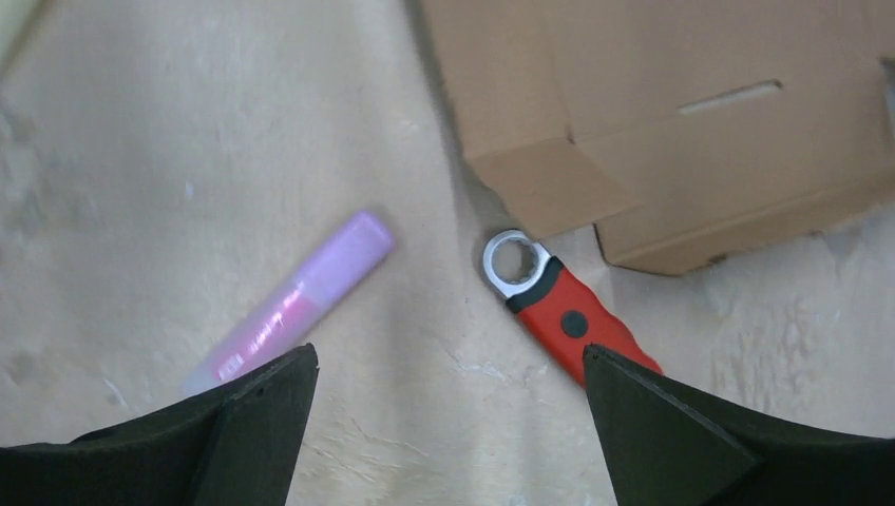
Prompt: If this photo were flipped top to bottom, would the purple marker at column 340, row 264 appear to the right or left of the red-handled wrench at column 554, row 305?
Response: left

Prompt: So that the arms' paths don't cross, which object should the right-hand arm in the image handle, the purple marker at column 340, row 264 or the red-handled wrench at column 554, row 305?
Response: the red-handled wrench

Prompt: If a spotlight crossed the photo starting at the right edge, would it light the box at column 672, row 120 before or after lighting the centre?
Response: before

